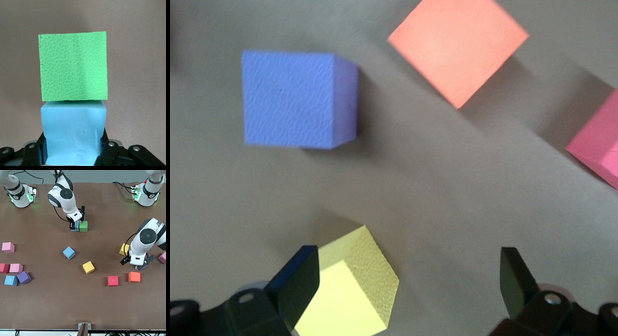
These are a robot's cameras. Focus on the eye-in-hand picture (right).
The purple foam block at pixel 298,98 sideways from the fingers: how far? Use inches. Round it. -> left: 3 in
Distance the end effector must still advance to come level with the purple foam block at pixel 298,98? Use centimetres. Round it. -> ~4 cm
